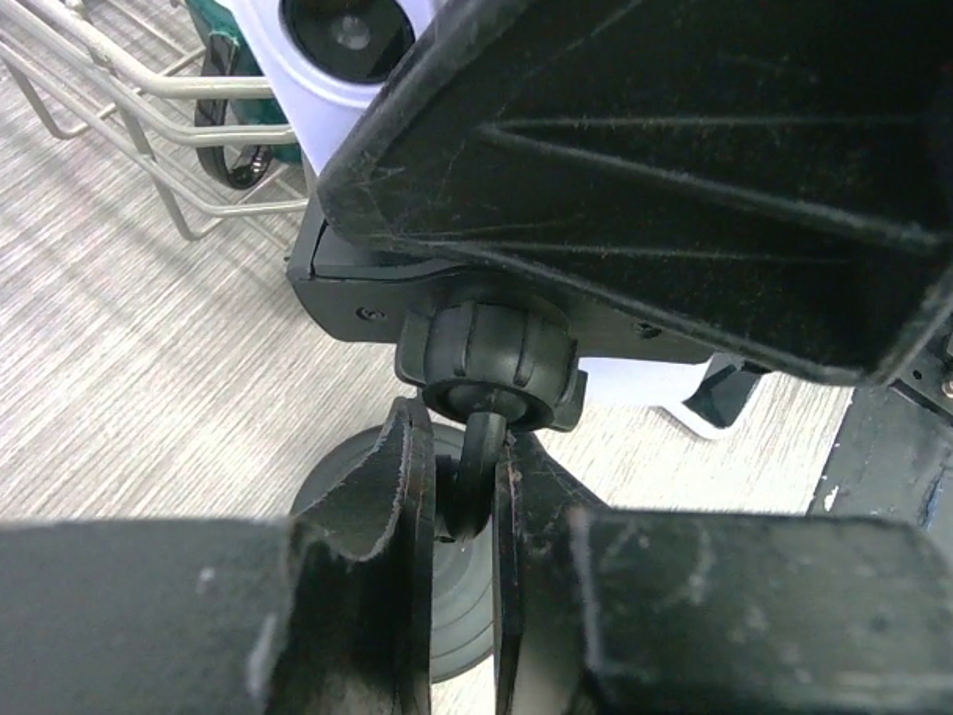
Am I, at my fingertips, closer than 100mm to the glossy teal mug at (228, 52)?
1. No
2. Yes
1.
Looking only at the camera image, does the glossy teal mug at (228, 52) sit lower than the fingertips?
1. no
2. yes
1.
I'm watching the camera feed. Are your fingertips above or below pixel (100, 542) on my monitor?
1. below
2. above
2.
